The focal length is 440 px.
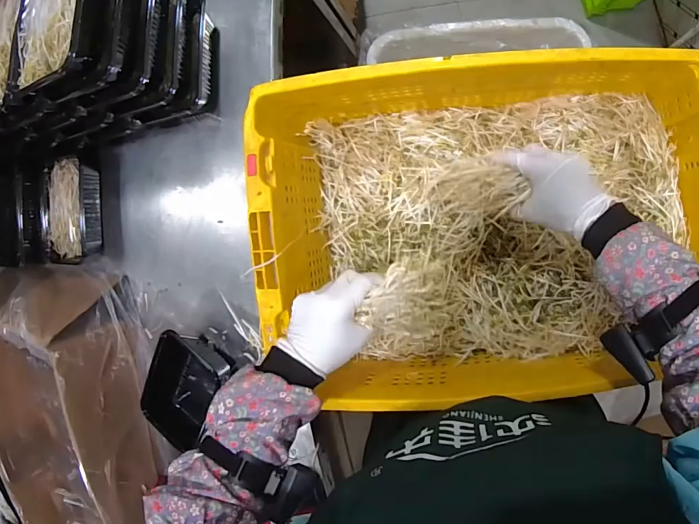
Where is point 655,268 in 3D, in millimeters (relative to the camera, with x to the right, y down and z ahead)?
(269, 15, 321)

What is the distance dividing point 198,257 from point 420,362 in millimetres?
355

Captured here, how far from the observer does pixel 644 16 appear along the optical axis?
40.79 inches

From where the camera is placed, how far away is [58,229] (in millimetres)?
638

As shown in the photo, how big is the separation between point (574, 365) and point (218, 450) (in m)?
0.427

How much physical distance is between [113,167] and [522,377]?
2.318ft

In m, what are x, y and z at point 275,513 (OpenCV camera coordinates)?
(-0.086, 0.257, 0.390)

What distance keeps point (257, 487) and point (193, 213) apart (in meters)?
0.398

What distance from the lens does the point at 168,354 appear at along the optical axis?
2.307 feet

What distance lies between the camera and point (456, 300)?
603 millimetres

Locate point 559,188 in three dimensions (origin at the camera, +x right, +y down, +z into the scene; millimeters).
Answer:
(214, -73, 407)

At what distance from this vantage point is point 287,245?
1.721 feet

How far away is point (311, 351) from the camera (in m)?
0.447

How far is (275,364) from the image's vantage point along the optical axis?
449 mm

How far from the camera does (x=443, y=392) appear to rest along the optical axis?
0.499 metres

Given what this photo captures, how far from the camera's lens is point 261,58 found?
56.9 centimetres
